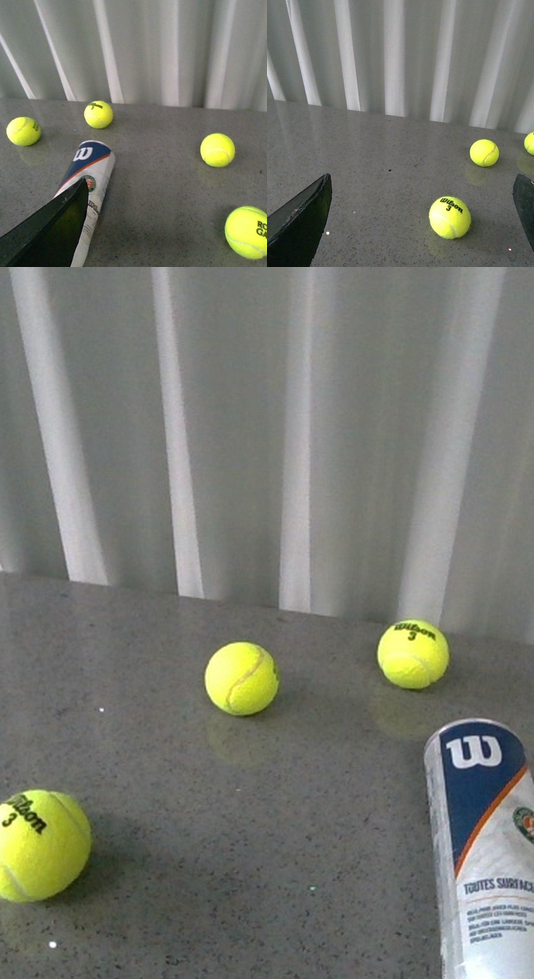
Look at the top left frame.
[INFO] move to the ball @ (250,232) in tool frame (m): right by 0.109, then down by 0.179, then forward by 0.108
